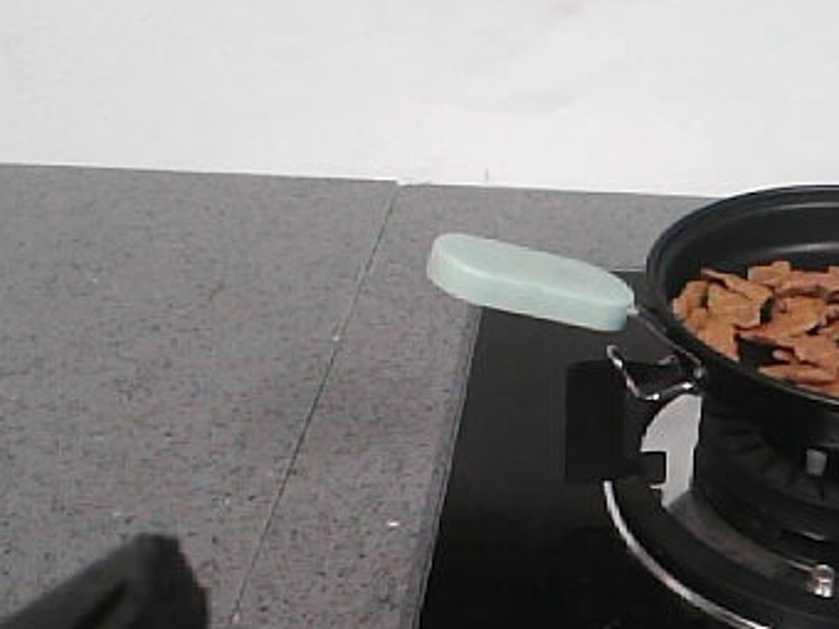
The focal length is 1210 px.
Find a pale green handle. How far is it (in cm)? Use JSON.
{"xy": [497, 275], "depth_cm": 34.6}
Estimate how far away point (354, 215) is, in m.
0.650
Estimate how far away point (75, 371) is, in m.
0.513
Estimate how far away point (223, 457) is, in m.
0.466
